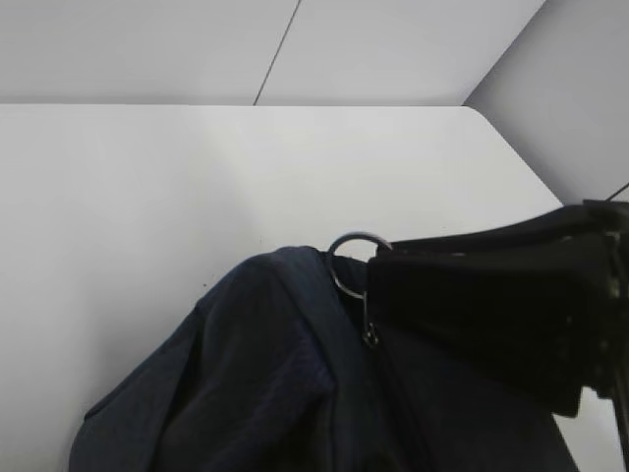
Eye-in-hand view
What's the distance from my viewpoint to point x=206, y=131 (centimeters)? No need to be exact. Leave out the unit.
44
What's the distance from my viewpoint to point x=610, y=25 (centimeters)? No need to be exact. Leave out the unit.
59
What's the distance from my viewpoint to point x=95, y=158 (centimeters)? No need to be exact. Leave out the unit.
37
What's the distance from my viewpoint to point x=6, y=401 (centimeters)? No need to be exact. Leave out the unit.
26
